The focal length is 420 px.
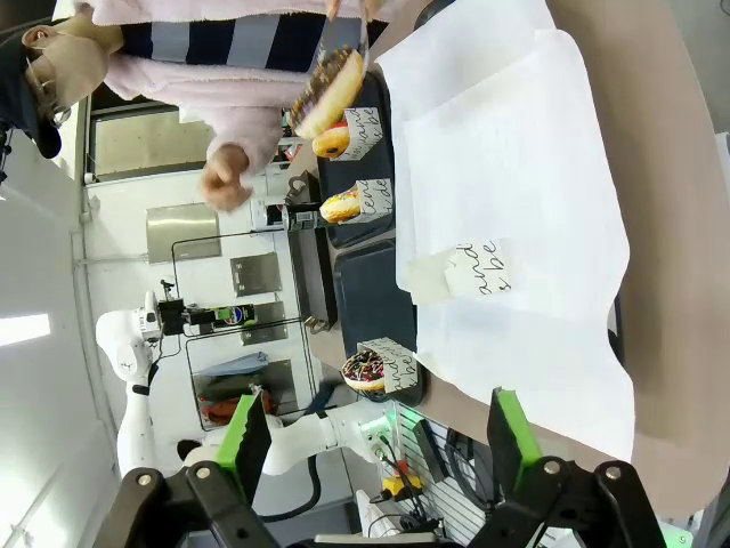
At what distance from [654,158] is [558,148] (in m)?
0.082

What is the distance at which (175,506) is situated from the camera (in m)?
0.091

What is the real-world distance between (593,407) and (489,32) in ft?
1.156

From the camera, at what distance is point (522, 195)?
34.5cm

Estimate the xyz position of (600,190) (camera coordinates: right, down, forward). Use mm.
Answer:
(178, -71, 266)

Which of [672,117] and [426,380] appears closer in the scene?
[672,117]

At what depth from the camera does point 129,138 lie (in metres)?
2.937

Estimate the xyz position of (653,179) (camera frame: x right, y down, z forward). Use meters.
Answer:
(0.214, -0.078, 0.243)

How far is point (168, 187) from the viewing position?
2948 mm

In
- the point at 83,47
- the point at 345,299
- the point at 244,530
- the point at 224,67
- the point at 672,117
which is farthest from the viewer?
the point at 345,299

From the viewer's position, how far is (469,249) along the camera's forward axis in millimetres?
405

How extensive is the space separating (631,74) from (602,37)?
4.1cm

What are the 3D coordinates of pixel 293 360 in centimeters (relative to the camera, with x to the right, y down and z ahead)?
(-51.7, 58.0, 323.6)

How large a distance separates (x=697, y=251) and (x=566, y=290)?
0.117 metres

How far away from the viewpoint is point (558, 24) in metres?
0.279

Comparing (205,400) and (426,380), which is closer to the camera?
(426,380)

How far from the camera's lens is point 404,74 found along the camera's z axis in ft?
1.557

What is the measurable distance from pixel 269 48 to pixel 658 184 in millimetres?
623

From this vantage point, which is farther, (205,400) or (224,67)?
(205,400)

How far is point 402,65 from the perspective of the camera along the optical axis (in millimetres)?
474

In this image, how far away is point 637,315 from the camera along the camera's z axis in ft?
0.905

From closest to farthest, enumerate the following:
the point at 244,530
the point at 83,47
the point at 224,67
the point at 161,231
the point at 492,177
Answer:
the point at 244,530
the point at 492,177
the point at 83,47
the point at 224,67
the point at 161,231

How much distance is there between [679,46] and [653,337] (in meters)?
0.218
